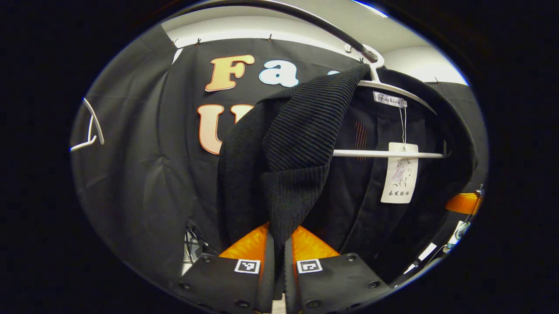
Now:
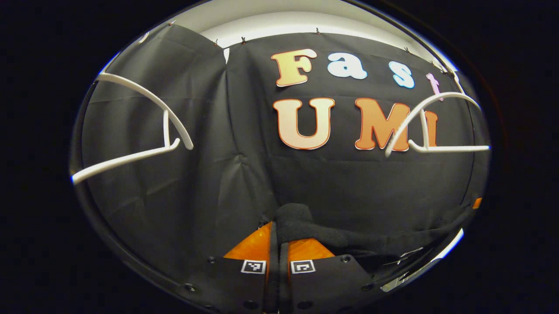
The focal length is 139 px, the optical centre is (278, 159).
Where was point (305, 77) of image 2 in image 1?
[233, 83]
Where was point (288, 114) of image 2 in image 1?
[210, 119]
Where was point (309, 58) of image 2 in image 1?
[245, 64]
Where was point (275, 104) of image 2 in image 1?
[199, 109]
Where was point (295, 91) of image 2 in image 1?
[221, 97]
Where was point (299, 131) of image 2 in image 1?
[218, 136]
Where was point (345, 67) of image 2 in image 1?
[277, 74]
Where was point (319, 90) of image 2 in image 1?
[243, 97]
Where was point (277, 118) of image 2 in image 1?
[199, 122]
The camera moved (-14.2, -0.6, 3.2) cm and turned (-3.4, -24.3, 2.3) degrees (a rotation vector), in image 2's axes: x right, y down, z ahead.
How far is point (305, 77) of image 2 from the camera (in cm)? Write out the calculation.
In image 1: (233, 83)
Lens distortion: too large to triangulate
Depth: about 67.0 cm
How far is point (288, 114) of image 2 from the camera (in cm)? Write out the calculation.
In image 1: (210, 119)
Lens distortion: too large to triangulate
Depth: about 74.0 cm
